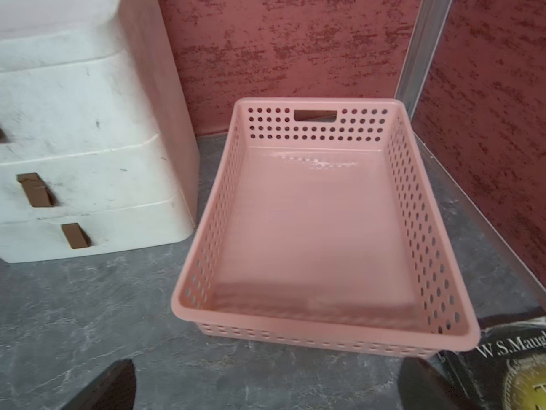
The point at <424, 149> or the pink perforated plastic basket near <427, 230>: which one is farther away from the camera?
My answer is the point at <424, 149>.
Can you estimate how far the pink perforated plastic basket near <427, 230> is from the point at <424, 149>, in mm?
About 306 mm, straight-line.
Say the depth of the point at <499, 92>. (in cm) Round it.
Around 41 cm.
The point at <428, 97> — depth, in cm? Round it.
It's roughly 56 cm from the lens.
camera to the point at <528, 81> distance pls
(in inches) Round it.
Somewhere near 15 in.
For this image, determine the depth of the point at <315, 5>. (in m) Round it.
The point at <315, 5> sits about 0.46 m away.
